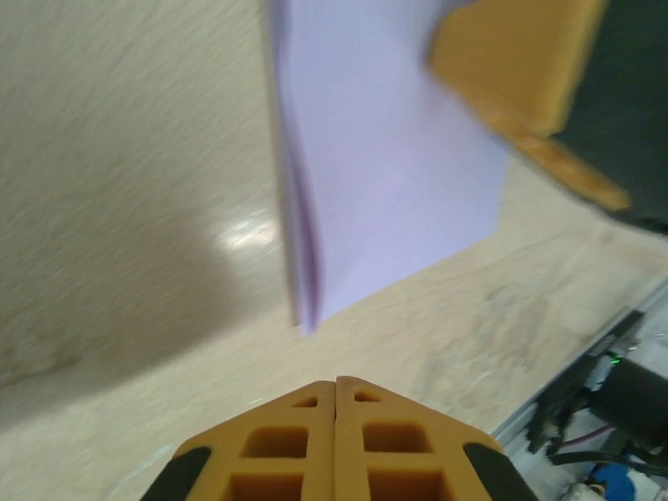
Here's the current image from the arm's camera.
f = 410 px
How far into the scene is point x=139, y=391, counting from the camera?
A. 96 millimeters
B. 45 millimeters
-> A
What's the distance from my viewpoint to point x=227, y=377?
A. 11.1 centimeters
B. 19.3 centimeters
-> A
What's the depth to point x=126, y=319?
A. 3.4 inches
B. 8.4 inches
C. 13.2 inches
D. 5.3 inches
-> A
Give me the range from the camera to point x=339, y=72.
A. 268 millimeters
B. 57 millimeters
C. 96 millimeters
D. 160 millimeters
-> C
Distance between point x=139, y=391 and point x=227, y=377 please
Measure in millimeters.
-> 23 millimeters
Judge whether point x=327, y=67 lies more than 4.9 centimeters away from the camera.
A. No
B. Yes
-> B
